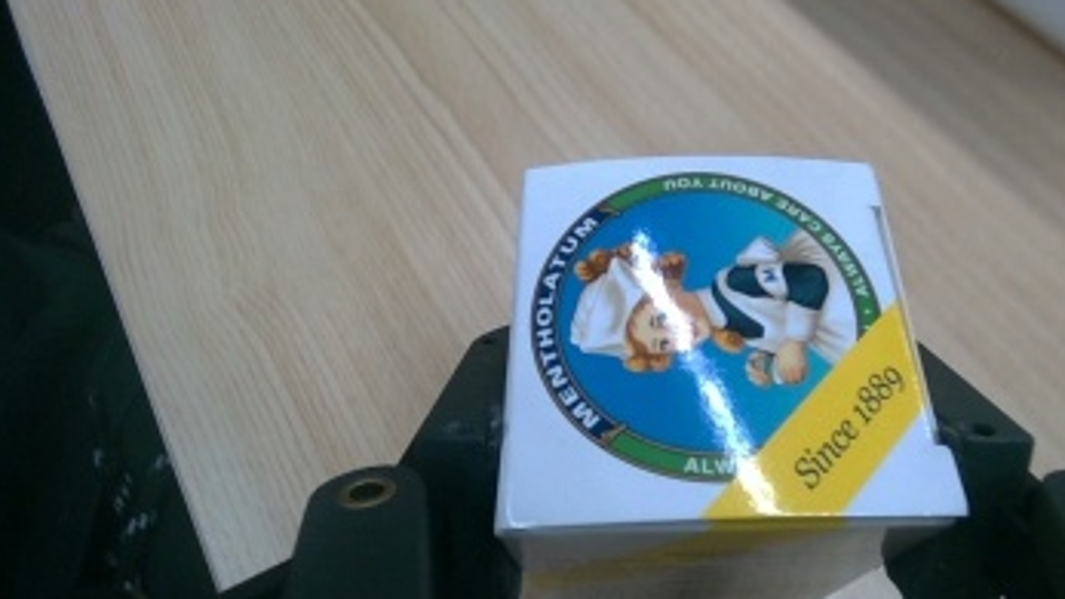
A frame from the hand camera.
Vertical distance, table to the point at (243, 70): 0 mm
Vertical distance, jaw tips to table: 32 mm
